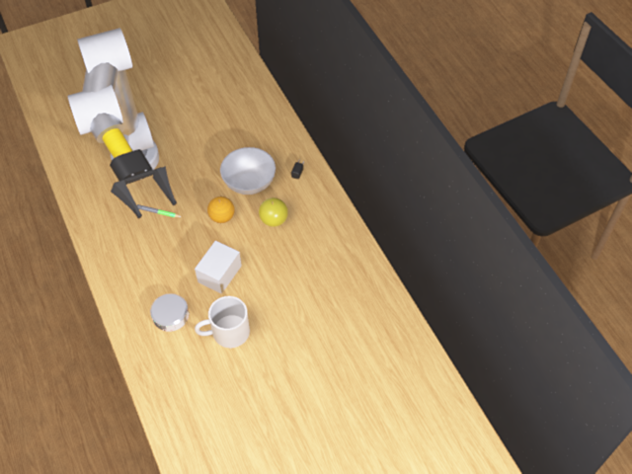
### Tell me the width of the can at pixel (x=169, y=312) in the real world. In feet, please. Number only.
0.3

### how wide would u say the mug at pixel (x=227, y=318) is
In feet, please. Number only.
0.3

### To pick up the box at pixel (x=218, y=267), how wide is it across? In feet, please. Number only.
0.3

